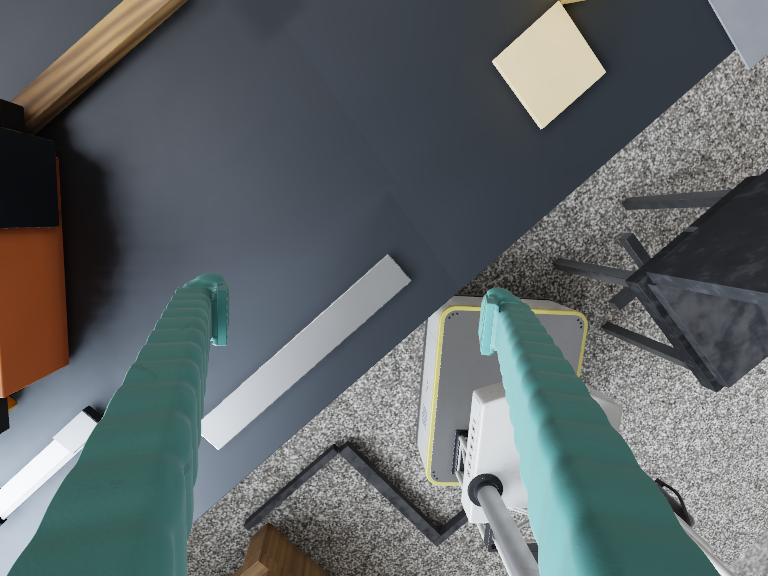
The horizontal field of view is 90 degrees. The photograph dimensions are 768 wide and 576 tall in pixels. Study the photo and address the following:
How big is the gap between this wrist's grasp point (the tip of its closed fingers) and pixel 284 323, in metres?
0.367

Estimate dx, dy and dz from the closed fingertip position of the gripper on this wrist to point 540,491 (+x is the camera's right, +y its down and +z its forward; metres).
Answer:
(0.062, 0.037, -0.199)

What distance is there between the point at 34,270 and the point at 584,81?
2.811 ft

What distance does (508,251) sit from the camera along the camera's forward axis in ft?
5.007

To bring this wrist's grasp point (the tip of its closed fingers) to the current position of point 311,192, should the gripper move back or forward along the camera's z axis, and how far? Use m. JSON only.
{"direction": "forward", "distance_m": 0.302}

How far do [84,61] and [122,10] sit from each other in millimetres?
86

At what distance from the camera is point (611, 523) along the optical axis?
0.074m

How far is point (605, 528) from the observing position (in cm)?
7.2

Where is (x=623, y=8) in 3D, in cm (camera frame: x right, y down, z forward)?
(37.2, -43.4, 59.7)

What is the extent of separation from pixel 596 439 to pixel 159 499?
0.103 metres

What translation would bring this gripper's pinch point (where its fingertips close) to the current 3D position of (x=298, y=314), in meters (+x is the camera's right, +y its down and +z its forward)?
(-0.121, 0.027, 0.334)

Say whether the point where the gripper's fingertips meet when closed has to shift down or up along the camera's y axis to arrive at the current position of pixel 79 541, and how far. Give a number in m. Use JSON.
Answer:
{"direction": "down", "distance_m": 0.024}

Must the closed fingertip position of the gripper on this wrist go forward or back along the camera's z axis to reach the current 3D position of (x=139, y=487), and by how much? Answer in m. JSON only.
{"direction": "back", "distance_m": 0.228}

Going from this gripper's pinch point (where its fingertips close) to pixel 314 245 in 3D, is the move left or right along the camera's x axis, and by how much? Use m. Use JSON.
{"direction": "left", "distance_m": 0.092}

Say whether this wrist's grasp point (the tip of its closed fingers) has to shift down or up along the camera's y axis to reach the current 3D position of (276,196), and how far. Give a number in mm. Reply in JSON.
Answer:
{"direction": "up", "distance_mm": 160}

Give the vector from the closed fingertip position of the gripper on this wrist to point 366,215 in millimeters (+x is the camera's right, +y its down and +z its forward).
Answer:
(-8, -134, 316)

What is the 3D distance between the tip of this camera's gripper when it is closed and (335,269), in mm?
335

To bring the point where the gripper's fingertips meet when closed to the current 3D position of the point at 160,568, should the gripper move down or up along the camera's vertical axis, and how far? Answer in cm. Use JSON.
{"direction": "down", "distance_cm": 2.7}

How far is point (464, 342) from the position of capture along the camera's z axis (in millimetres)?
1277

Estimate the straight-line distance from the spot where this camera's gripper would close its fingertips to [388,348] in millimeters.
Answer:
369
